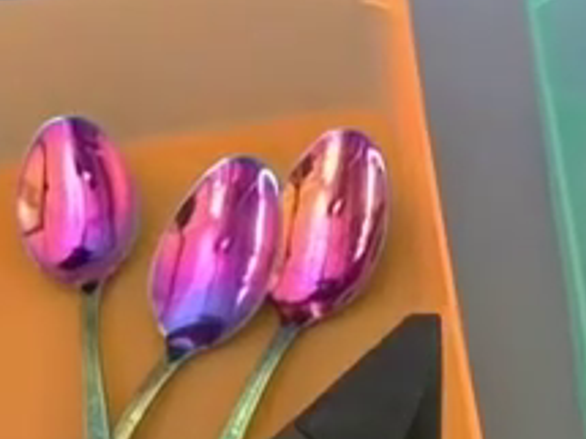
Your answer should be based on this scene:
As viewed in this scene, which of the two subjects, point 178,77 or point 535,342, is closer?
point 535,342

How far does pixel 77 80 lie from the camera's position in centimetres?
34.1

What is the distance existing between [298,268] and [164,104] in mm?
99

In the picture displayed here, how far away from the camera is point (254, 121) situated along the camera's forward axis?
0.346 m

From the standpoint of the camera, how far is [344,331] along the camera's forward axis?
0.947ft

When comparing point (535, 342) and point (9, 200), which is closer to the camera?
point (535, 342)

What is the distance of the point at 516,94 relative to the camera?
1.137ft

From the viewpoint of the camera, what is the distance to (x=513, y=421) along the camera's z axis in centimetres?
25.7

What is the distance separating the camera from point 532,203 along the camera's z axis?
30.9 cm

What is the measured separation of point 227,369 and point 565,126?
0.508ft

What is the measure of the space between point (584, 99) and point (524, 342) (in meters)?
0.111

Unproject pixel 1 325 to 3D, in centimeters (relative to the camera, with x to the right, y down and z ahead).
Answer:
(-9.6, 3.6, 31.8)

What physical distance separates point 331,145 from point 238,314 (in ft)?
0.206

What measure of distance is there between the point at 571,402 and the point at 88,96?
20.7 centimetres

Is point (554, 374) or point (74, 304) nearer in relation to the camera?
point (554, 374)

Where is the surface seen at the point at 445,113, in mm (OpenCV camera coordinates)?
(62, -43, 347)

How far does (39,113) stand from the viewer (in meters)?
0.353

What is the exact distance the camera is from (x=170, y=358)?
290 millimetres

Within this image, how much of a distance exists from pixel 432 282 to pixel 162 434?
0.097 meters

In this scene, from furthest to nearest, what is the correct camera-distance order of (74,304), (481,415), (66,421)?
1. (74,304)
2. (66,421)
3. (481,415)

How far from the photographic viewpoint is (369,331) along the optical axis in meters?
0.287

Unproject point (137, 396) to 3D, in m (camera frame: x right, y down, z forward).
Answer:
(-0.046, 0.055, 0.286)

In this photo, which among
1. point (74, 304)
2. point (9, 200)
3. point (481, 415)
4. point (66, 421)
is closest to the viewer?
point (481, 415)
